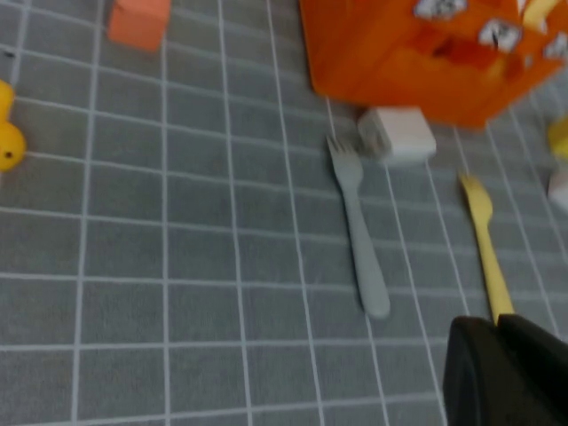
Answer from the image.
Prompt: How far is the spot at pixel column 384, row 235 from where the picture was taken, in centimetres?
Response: 40.5 centimetres.

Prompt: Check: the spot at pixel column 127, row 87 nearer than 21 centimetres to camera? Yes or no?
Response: No.

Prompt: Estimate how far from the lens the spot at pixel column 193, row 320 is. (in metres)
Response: 0.313 metres.

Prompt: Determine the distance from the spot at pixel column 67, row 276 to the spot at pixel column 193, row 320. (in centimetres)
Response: 7.4 centimetres.

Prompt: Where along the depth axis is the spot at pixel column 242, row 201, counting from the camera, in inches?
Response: 14.2 inches.

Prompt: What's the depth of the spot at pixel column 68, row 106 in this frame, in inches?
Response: 13.2 inches.

